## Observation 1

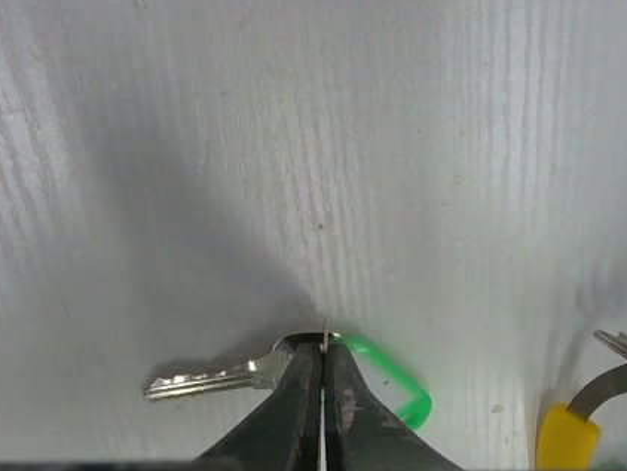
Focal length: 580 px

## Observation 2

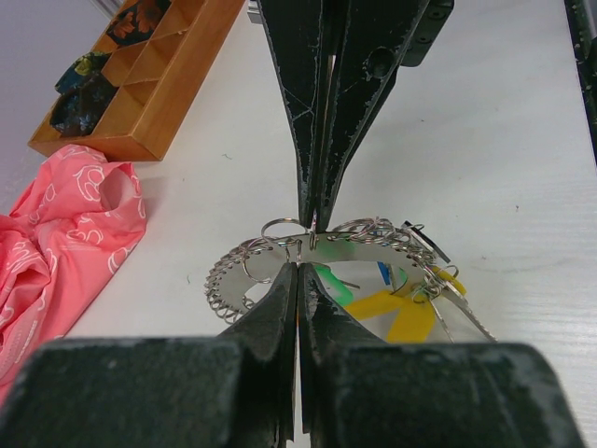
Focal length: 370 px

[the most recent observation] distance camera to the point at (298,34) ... 10.2 centimetres
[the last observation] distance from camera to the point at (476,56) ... 30.0 centimetres
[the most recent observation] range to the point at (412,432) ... 2.8 centimetres
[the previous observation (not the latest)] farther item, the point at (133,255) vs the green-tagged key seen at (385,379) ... The green-tagged key seen at (385,379)
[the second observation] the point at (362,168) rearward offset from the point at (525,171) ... 6.0 centimetres
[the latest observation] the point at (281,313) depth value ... 9.3 centimetres
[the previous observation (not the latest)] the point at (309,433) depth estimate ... 8.8 centimetres
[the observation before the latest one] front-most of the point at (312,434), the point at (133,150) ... The point at (312,434)
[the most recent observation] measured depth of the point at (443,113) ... 28.8 centimetres
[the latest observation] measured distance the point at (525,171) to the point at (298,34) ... 20.1 centimetres
